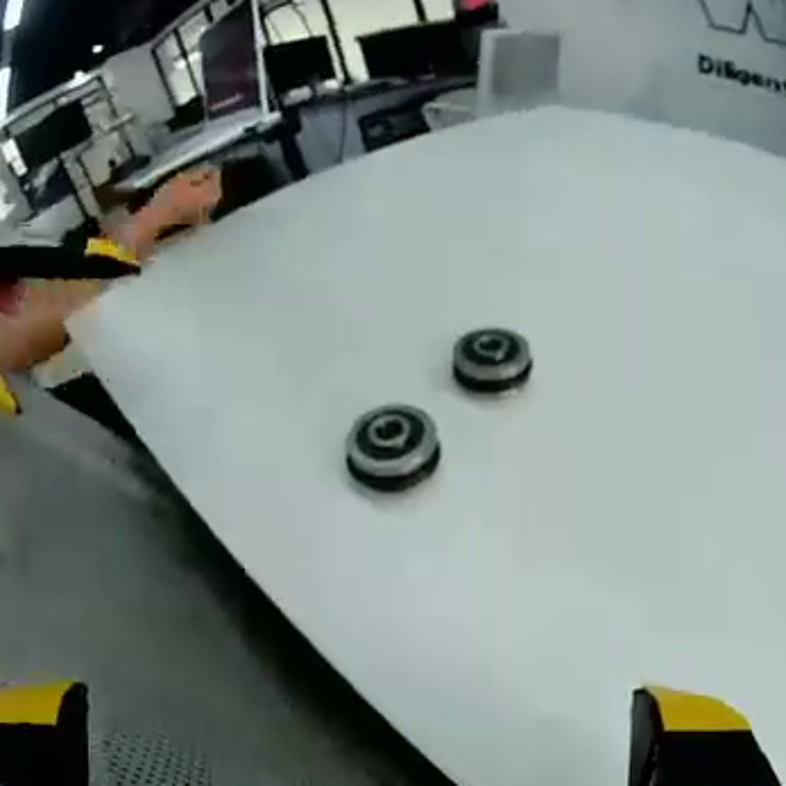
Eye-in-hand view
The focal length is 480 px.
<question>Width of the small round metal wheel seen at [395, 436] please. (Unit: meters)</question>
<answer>Around 0.041 m across.</answer>
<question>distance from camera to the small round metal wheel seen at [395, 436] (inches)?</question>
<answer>The depth is 8.3 in.</answer>
